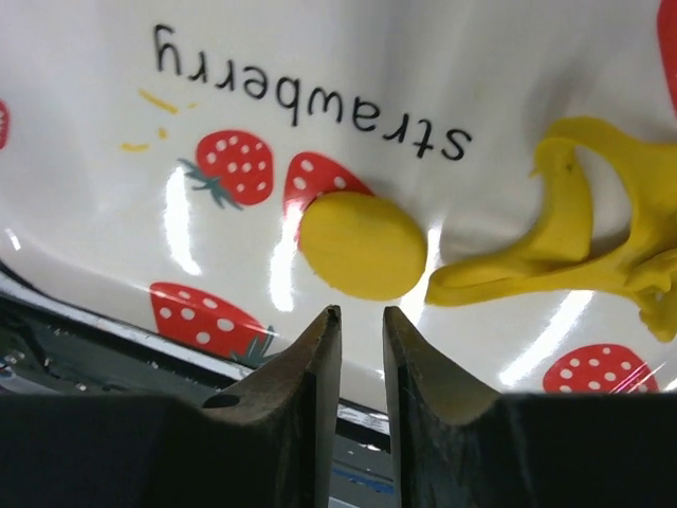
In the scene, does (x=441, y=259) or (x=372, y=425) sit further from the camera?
(x=372, y=425)

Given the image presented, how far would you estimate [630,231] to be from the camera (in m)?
0.134

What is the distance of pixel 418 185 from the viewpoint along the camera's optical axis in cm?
15.6

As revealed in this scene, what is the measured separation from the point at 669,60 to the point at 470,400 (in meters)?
0.100

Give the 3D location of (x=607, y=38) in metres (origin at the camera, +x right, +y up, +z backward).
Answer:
(0.067, 0.054, -0.109)

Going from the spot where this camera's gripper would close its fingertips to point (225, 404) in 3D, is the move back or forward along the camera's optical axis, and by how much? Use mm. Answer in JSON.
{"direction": "back", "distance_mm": 76}

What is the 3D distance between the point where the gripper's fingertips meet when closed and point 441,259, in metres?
0.045

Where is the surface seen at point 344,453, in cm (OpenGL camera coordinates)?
(0.5, -14.7, -33.5)

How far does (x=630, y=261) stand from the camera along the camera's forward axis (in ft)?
0.462

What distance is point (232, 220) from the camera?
19.8cm

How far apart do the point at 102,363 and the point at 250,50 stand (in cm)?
29.9

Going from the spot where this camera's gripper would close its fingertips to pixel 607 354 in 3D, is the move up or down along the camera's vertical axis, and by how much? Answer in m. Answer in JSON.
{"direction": "down", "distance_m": 0.021}

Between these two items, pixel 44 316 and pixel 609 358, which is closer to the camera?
pixel 609 358

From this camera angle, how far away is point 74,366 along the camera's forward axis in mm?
377

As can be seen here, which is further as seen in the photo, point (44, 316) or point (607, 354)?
point (44, 316)

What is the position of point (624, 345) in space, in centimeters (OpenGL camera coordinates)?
(11.4, -3.6, -17.4)

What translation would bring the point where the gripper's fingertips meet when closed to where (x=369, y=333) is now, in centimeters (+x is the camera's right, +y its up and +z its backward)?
(0.8, -1.9, -7.2)

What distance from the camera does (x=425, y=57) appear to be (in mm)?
128

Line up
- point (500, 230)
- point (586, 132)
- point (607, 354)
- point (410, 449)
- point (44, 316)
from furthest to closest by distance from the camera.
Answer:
point (44, 316) > point (607, 354) > point (500, 230) > point (586, 132) > point (410, 449)

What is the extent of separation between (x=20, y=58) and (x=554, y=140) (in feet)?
0.618

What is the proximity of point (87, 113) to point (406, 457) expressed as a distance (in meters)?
0.175

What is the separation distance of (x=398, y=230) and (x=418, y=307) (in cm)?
4.5

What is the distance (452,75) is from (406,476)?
0.341ft

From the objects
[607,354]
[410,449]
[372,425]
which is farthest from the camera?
[372,425]

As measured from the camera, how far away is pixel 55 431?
0.033 metres

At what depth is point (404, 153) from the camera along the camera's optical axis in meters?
0.150

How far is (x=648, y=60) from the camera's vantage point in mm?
110
